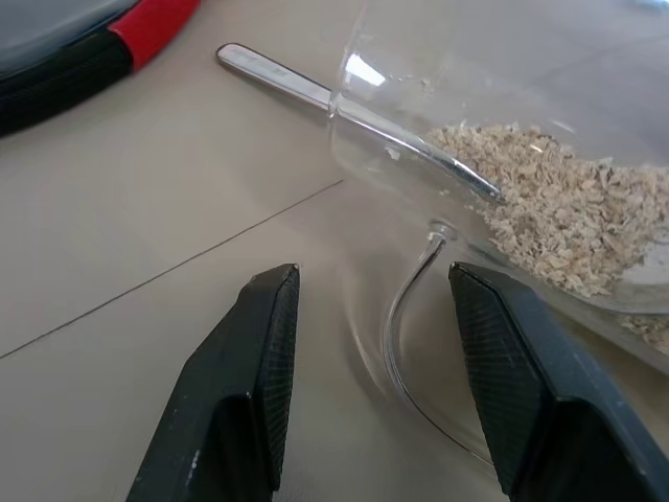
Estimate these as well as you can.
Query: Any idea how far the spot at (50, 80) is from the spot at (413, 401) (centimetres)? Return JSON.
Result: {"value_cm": 14.7}
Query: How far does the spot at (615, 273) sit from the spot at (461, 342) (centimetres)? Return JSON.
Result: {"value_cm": 5.0}
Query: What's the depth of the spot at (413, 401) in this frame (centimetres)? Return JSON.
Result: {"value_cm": 9.4}
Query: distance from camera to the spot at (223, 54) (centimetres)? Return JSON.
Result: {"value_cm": 16.4}
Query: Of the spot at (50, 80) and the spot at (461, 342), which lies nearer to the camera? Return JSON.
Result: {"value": "spot at (461, 342)"}
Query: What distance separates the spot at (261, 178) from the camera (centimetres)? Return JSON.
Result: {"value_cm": 13.0}
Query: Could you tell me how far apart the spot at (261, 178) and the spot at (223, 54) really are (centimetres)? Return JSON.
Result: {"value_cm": 6.9}
